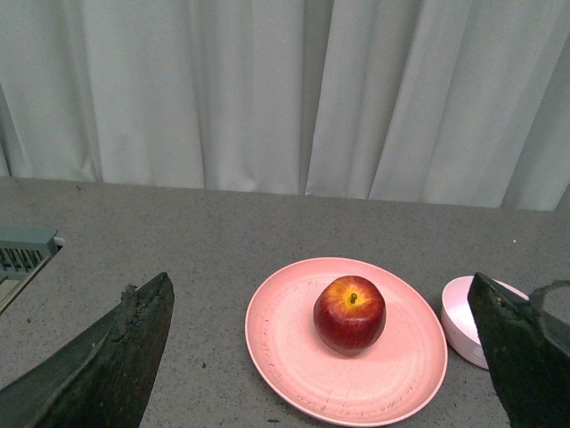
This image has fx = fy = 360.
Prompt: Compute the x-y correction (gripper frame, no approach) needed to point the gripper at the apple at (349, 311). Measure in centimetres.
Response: 5.8 centimetres right and 20.1 centimetres down

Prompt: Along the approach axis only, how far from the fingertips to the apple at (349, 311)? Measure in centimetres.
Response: 19.4 centimetres

